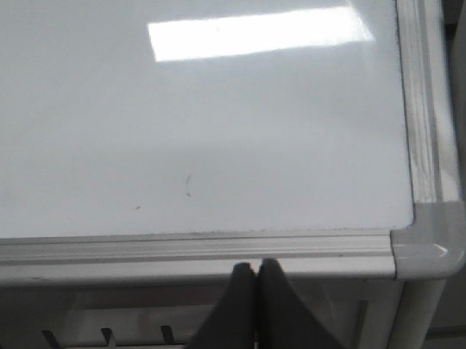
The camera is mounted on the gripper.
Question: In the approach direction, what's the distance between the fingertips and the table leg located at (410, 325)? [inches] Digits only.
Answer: 4.6

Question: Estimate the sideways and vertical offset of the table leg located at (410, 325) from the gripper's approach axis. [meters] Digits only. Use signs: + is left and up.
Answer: [-0.096, -0.108]

